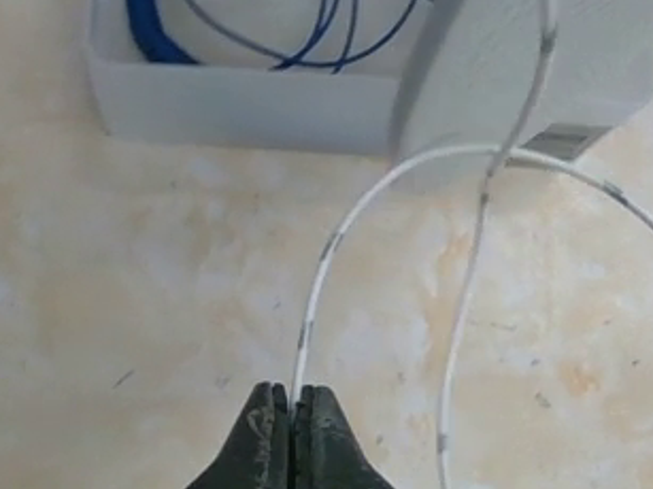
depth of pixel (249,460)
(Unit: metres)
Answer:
0.107 metres
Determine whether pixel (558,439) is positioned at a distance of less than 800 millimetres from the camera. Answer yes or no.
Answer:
yes
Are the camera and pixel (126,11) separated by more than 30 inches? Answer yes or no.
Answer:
no
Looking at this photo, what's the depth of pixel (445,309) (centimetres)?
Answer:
31.6 centimetres
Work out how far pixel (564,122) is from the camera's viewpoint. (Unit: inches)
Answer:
11.6 inches
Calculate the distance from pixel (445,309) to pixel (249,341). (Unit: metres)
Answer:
0.068 metres
